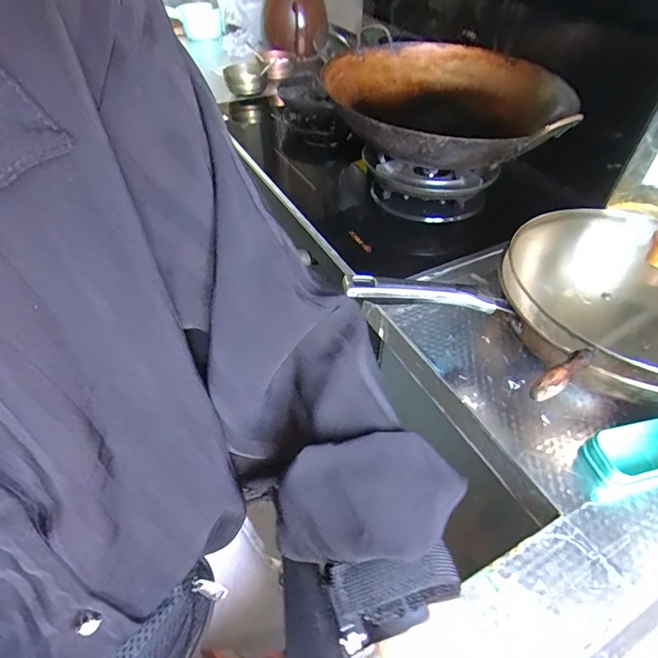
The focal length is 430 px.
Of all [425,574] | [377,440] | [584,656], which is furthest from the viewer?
[584,656]

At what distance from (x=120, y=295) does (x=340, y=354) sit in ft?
0.378

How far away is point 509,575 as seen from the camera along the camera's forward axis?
1.277ft

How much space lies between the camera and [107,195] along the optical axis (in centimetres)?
16.9

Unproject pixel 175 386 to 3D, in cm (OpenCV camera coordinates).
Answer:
(-7.7, 2.9, 21.6)

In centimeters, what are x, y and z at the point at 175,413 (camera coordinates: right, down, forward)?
(-7.9, 4.4, 22.2)

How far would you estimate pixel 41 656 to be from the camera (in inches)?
8.64

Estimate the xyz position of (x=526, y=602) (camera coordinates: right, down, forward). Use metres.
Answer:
(0.173, 0.239, 0.376)

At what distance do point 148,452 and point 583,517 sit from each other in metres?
0.422

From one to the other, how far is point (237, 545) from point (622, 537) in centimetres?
41.2

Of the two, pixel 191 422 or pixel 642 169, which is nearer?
pixel 191 422

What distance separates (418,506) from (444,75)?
2.816 ft

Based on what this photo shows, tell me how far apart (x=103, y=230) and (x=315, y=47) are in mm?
1384

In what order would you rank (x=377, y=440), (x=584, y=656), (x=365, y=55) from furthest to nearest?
(x=365, y=55)
(x=584, y=656)
(x=377, y=440)

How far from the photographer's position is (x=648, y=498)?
44.2 centimetres

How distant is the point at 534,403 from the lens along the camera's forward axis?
1.699 ft

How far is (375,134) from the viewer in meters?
0.644

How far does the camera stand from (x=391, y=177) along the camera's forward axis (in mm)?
762

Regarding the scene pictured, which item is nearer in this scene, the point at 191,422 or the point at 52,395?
the point at 52,395

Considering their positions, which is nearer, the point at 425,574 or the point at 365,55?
the point at 425,574

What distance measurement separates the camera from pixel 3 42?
0.137 metres

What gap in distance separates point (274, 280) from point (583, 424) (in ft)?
1.490

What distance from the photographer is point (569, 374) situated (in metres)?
0.416
